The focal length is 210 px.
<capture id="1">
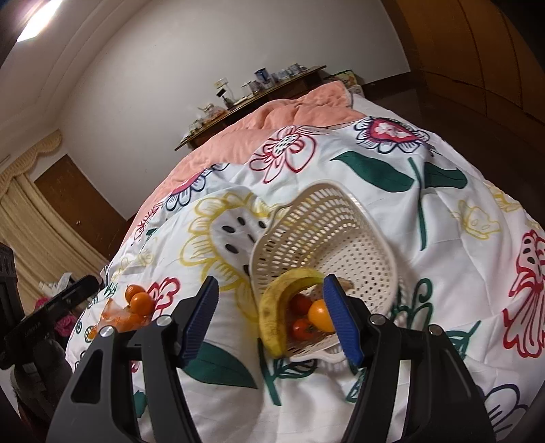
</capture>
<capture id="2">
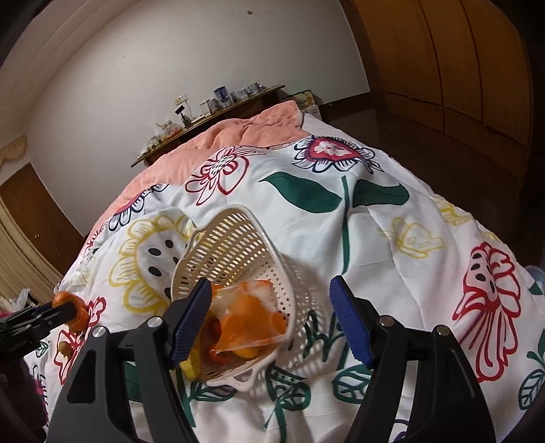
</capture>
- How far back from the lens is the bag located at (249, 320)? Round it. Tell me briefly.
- Close to 7 inches.
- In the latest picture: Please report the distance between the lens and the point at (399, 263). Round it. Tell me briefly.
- It's 8 inches away.
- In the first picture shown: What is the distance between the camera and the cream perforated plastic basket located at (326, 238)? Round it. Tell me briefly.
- 11 inches from the camera.
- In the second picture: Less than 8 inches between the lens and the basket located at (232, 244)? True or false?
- False
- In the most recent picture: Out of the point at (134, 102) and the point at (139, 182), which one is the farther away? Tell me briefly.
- The point at (134, 102) is further away.
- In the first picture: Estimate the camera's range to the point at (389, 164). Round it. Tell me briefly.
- Maybe 11 inches.
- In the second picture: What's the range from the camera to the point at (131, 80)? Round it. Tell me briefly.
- I'd say 71 inches.
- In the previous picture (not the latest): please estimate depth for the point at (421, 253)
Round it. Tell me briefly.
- 7 inches or so.
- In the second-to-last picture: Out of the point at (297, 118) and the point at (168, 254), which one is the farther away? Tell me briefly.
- The point at (297, 118).
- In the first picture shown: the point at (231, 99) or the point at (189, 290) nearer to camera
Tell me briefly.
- Looks like the point at (189, 290).
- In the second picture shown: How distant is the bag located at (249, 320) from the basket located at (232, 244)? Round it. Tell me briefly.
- Approximately 4 inches.
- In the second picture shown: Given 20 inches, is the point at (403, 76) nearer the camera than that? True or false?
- False
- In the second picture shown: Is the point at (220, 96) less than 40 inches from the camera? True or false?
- False
